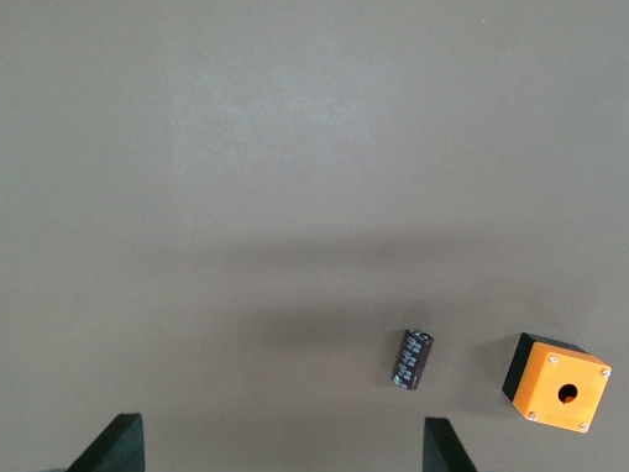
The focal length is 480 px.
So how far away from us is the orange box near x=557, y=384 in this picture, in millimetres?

Around 487 mm.

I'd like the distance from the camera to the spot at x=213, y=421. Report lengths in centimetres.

55.2 cm, roughly.

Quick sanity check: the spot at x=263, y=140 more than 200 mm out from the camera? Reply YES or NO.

YES

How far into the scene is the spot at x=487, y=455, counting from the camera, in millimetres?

Depth: 562 mm.

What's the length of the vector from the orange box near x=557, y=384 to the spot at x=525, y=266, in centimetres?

Roughly 13.0 cm in a straight line.

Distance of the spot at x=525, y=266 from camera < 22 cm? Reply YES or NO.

NO

